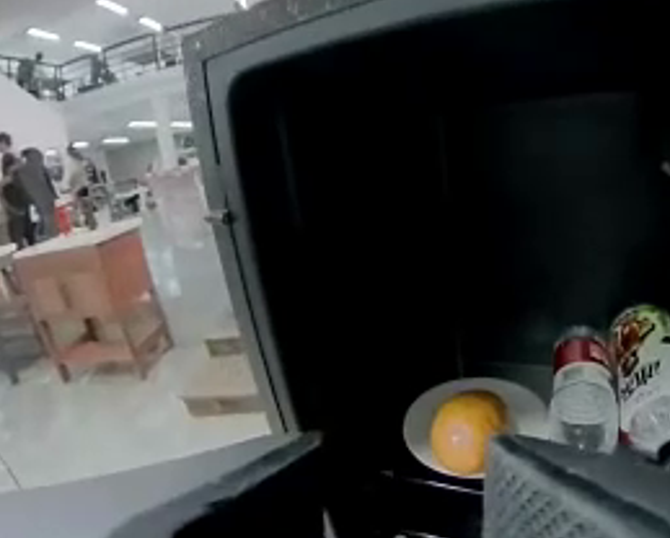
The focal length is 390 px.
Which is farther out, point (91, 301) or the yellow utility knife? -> This image doesn't seem to have a yellow utility knife in it.
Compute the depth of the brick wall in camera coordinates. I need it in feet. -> I can't tell, because I don't see any brick wall.
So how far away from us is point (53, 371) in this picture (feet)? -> 7.5 feet
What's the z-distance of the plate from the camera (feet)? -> 1.3 feet
